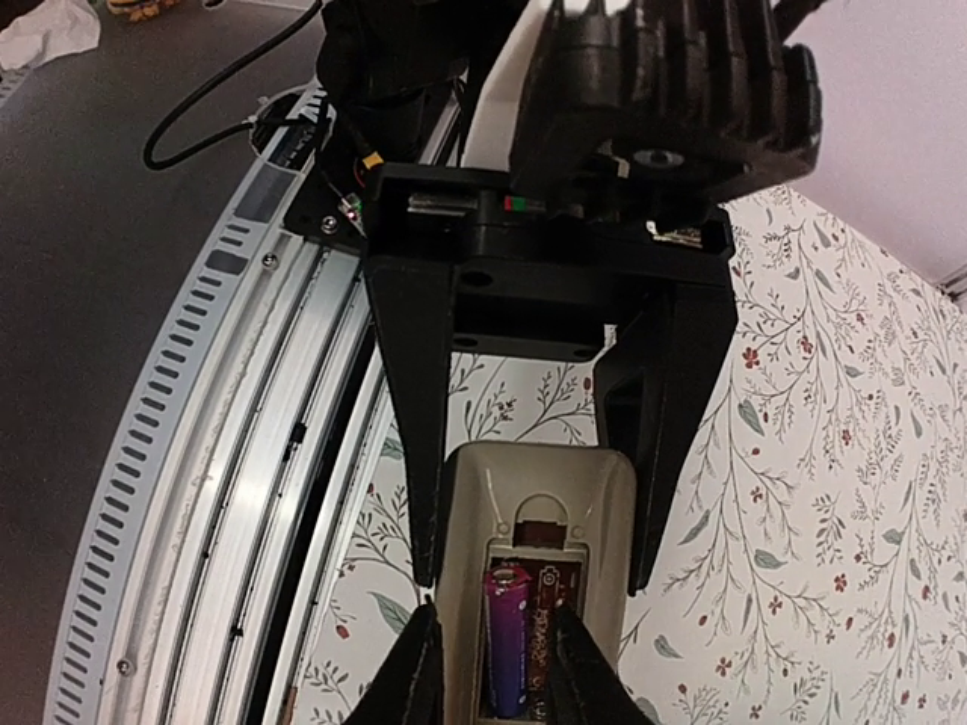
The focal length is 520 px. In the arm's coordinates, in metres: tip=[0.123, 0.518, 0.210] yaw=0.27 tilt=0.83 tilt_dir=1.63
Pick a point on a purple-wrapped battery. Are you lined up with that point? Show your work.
Purple-wrapped battery: pixel (508, 582)
Going straight down, the gripper lands at: (478, 613)
Error right in the image: about 0.007 m
Error up in the image: about 0.007 m
Image right, in the arm's axes = (cos(yaw), sin(yaw)) = (cos(0.27), sin(0.27)) = (0.964, 0.267)
Image up, in the arm's axes = (-sin(yaw), cos(yaw)) = (-0.267, 0.964)
Move = error right * image right + error up * image up = 0.007 * (0.964, 0.267) + 0.007 * (-0.267, 0.964) = (0.005, 0.009) m
Goal = tip + move = (0.123, 0.518) + (0.005, 0.009) = (0.128, 0.527) m
Distance to move = sqrt(0.005^2 + 0.009^2) = 0.010 m
Lined up (within 0.02 m)? 0.010 < 0.02, so yes
